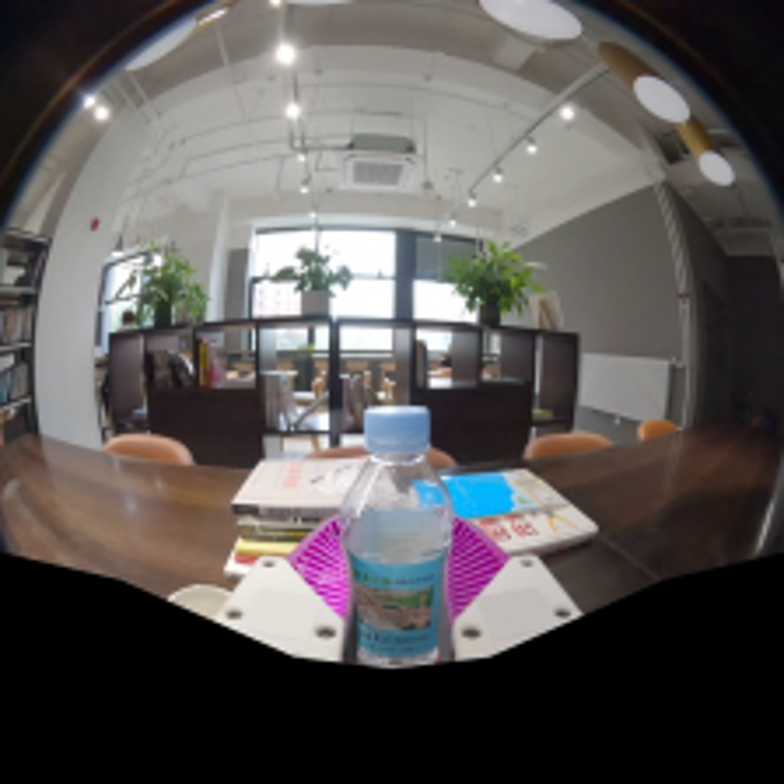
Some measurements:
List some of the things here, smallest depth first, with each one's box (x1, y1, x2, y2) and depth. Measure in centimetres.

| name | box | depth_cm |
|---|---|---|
| book | [224, 546, 294, 578] | 30.7 |
| book | [238, 518, 315, 542] | 34.3 |
| book | [231, 458, 368, 522] | 43.3 |
| book | [444, 469, 598, 553] | 44.8 |
| orange chair | [102, 434, 196, 466] | 67.2 |
| orange chair | [525, 430, 612, 458] | 84.3 |
| green potted plant | [112, 242, 210, 326] | 125.5 |
| green potted plant | [273, 248, 354, 315] | 157.5 |
| green potted plant | [448, 242, 542, 326] | 160.3 |
| dark wooden shelf | [108, 315, 578, 466] | 161.1 |
| ceiling air conditioner | [343, 133, 416, 192] | 263.3 |
| white whiteboard | [578, 354, 672, 420] | 283.1 |

